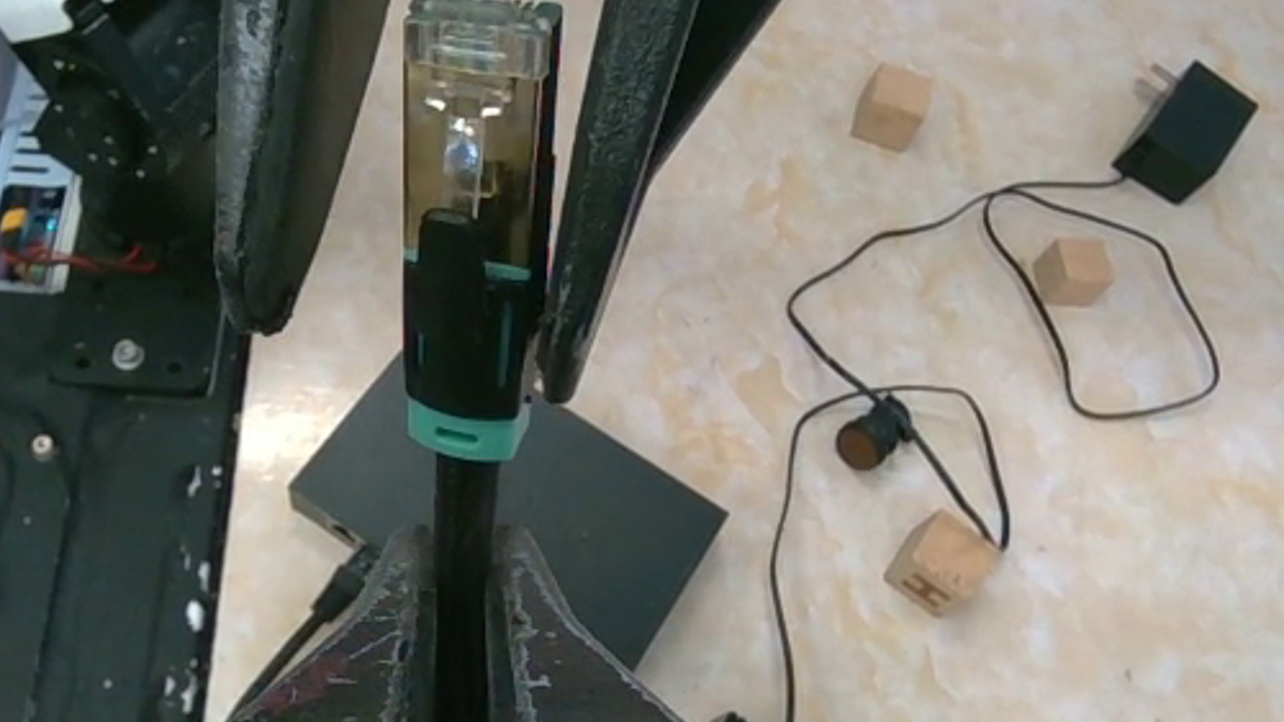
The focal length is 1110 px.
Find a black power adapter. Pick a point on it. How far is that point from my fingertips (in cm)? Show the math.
Where the fingertips would meet: at (471, 552), depth ~ 14.9 cm
Black power adapter: at (1192, 127), depth ~ 59.8 cm
Ahead = object depth - fingertip depth = 59.8 - 14.9 = 44.9 cm
Right of the fingertips ~ 38.0 cm
Down from the fingertips ~ -16.8 cm
Straight-line distance = sqrt(ahead**2 + right**2 + down**2) = sqrt(44.9**2 + 38.0**2 + (-16.8)**2) = 61.2 cm
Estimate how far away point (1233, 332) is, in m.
0.578
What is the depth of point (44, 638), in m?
0.441
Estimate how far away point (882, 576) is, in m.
0.496
